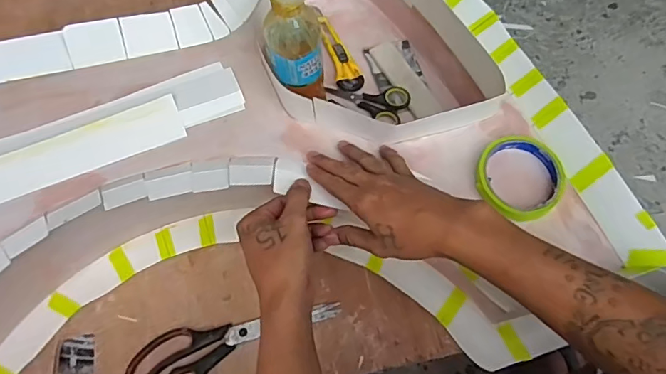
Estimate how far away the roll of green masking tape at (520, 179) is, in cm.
51.2
